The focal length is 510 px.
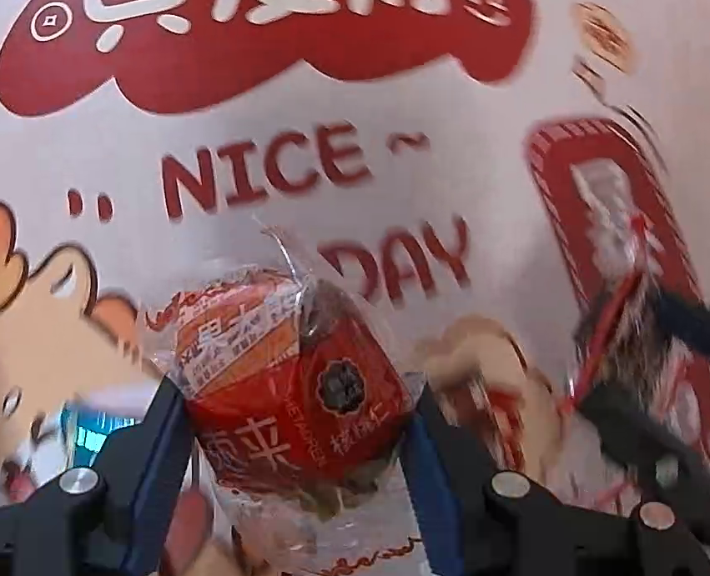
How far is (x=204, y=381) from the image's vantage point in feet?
0.322

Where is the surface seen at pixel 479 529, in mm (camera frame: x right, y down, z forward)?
(20, 38, 72)

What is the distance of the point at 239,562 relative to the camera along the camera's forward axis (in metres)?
0.181

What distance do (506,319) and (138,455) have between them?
179 millimetres

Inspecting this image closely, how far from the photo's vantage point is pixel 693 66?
0.304 metres

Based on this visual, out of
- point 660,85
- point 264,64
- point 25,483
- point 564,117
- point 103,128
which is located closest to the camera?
point 25,483

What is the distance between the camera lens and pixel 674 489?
0.109m

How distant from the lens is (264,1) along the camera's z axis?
24.0 centimetres

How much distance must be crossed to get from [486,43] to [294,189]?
5.73 inches

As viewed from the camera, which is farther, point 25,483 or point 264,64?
point 264,64

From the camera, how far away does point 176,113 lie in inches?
8.53

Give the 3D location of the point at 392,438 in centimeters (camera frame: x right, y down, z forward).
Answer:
(0.8, 3.2, 10.5)

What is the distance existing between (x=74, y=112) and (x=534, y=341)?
240 mm

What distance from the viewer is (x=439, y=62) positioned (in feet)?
0.823

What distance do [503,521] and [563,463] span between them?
166mm

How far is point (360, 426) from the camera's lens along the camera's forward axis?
10.0 cm

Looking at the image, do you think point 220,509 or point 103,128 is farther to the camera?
point 103,128

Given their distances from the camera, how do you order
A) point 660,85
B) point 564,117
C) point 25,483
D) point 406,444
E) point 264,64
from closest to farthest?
1. point 406,444
2. point 25,483
3. point 264,64
4. point 564,117
5. point 660,85

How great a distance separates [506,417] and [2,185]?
9.88 inches

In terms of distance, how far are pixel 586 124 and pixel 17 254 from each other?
29.9 cm

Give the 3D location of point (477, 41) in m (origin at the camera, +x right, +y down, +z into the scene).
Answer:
(0.073, -0.136, 0.260)

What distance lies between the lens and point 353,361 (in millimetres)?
101

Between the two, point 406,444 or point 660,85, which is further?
point 660,85
